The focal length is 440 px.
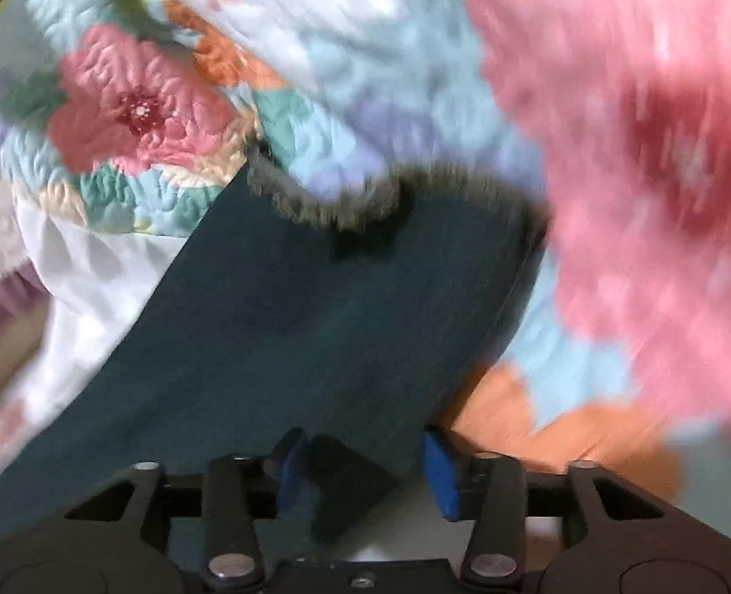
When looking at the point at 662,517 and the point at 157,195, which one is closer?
the point at 662,517

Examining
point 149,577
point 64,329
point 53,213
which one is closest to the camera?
point 149,577

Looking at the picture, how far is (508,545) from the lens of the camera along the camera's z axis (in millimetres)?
58

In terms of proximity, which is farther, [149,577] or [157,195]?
[157,195]

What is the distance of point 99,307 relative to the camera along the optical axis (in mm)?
348

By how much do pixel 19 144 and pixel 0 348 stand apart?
23.4 cm

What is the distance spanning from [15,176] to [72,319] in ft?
0.48

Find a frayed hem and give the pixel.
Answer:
(355, 206)

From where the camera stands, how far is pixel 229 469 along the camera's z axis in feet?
0.29

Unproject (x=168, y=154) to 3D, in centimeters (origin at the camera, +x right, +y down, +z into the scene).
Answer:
(-15.2, -11.3, 30.8)

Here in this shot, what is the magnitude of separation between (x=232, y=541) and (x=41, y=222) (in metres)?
0.36

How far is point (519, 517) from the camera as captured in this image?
67 millimetres

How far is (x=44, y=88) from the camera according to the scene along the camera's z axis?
0.26 m

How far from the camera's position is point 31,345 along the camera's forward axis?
388 mm

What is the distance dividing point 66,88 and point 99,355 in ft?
0.75

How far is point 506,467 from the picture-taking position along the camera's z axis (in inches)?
3.46

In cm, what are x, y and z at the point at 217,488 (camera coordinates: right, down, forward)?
(-2.9, 3.7, 7.7)

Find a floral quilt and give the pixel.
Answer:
[663, 176]

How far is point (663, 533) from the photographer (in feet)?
0.18
